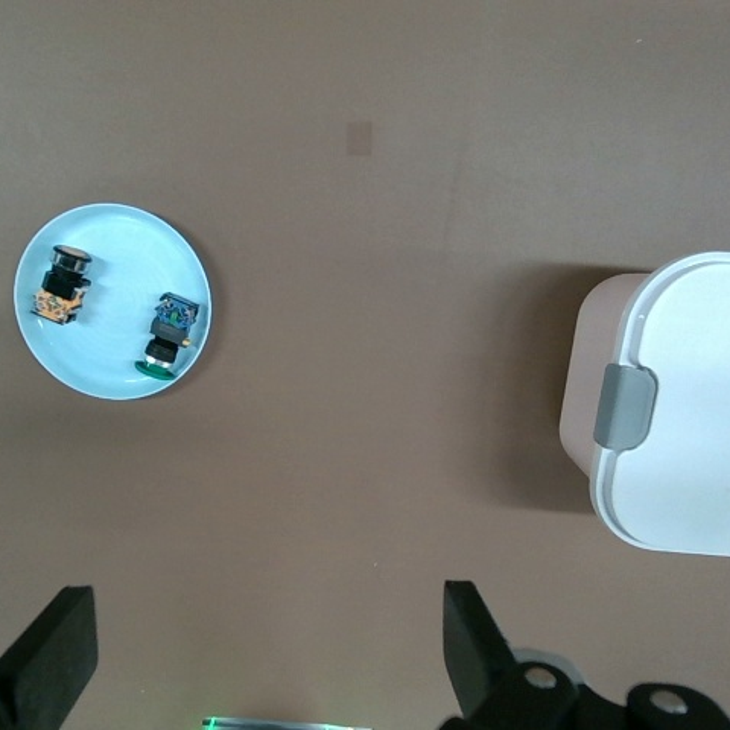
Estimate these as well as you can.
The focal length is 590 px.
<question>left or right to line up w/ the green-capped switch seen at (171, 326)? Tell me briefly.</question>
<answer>Left for the green-capped switch seen at (171, 326).</answer>
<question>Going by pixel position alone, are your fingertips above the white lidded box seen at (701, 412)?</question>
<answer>No.</answer>
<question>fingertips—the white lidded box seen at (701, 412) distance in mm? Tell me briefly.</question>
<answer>Around 414 mm to the white lidded box seen at (701, 412).</answer>
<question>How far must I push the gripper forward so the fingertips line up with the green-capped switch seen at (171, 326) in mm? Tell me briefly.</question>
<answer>That'd be 390 mm.</answer>
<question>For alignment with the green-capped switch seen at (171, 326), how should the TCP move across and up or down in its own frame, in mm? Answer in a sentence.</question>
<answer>It's 120 mm to the left and 70 mm up in the gripper's frame.</answer>
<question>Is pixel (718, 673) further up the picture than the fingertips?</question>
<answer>No.</answer>
